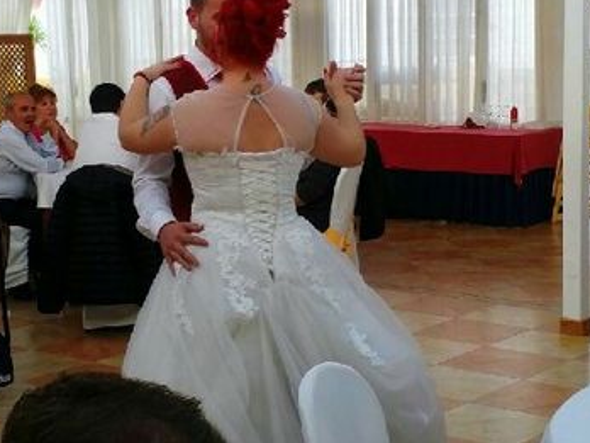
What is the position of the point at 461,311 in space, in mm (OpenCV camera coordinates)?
(944, 508, 6746)

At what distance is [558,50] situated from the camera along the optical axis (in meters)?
10.3

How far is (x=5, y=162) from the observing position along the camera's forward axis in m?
6.96

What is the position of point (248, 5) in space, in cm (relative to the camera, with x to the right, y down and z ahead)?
(-12, -53, 292)

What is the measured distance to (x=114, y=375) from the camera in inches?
41.9

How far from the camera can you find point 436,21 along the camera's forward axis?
35.9 ft

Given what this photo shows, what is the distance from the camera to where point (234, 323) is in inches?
119

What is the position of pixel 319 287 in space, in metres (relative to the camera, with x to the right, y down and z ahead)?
(0.06, 0.17, 3.13)

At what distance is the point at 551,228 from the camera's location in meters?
9.80

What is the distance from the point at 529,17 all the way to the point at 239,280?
26.1ft

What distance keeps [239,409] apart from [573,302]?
11.5 feet

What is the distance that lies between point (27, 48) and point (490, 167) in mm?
3839

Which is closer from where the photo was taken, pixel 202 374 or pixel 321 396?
pixel 321 396

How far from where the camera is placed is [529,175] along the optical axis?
9787 millimetres

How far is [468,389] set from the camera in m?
5.20

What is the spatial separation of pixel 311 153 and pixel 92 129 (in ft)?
11.0

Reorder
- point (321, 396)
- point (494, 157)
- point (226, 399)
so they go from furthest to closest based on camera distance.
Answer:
1. point (494, 157)
2. point (226, 399)
3. point (321, 396)

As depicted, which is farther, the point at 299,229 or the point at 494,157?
the point at 494,157

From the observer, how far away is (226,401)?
2956 millimetres

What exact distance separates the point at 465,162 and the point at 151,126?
7.04m

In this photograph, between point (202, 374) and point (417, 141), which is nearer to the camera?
point (202, 374)

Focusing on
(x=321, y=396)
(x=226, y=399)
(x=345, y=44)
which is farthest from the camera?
(x=345, y=44)

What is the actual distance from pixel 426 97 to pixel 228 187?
321 inches
